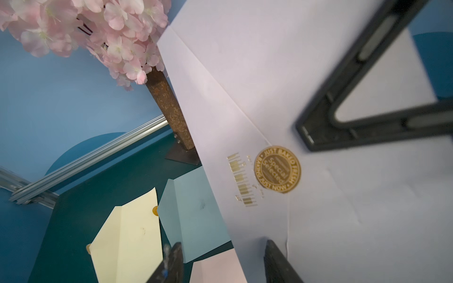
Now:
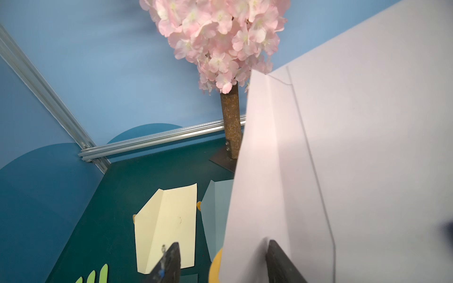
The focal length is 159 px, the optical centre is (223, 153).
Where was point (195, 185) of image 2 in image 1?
[153, 189]
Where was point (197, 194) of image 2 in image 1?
[157, 198]
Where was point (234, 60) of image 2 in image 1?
[136, 43]
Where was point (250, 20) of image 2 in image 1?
out of view
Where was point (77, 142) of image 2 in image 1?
[4, 186]
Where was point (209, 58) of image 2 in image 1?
[105, 47]
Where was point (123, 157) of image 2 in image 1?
[71, 185]
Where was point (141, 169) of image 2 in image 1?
[93, 191]
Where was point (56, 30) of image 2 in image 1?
out of view
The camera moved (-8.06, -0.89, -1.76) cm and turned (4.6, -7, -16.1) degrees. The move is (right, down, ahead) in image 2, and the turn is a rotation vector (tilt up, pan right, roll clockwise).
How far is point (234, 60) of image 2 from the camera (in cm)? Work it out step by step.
Same point in image 1: (136, 43)
Lens distortion: small, but non-square pixels can throw off triangulation
Depth ~ 30.4 cm
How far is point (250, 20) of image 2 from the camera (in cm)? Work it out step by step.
Same point in image 1: out of view, so can't triangulate
Depth ~ 20.2 cm
